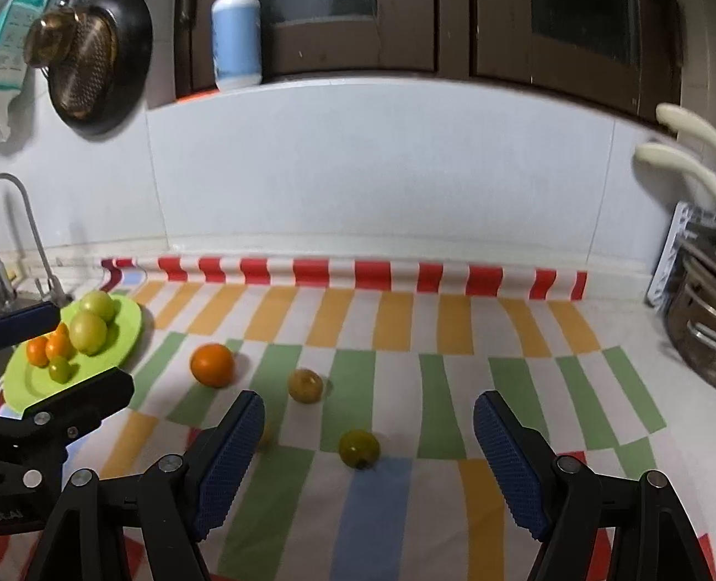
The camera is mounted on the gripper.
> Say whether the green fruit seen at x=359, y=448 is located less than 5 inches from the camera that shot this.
no
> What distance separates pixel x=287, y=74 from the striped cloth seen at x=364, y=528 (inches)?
19.0
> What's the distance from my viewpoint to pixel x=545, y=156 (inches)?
12.8
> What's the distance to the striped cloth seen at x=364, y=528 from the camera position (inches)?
6.8
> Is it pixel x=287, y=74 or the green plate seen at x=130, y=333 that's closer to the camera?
green plate seen at x=130, y=333
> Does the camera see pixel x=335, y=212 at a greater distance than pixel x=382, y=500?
yes
